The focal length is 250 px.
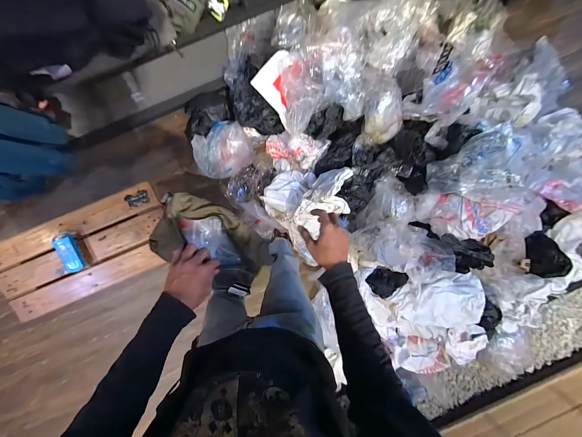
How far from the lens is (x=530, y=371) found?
57.25 inches

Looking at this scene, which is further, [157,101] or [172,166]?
[172,166]

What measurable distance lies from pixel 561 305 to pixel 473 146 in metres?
1.162

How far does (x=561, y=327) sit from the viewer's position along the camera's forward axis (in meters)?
1.419

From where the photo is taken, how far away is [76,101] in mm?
1047

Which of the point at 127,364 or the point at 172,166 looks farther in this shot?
the point at 172,166

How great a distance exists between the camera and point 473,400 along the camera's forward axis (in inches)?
57.17

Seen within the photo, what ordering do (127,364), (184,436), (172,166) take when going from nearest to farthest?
(184,436) → (127,364) → (172,166)

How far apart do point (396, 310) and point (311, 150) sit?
33.74 inches

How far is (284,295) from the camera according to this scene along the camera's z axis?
731mm

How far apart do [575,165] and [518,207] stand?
0.575 metres

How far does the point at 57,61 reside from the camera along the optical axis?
0.467 metres

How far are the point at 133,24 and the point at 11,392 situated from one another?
1947 millimetres

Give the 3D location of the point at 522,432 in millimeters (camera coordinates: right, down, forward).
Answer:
(1190, 1100, 1291)

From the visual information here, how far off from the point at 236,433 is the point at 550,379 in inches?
82.05

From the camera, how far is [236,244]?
1.786 feet

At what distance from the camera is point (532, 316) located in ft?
4.156

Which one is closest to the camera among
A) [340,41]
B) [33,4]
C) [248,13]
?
[33,4]

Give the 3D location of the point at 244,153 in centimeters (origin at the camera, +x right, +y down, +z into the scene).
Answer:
(-22.0, -30.5, 118.2)

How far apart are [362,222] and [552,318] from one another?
126.2 centimetres

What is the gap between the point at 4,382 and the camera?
50.62 inches

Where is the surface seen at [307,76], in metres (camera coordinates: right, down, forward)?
(0.063, -0.535, 0.949)

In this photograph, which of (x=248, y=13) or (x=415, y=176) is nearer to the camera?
(x=248, y=13)
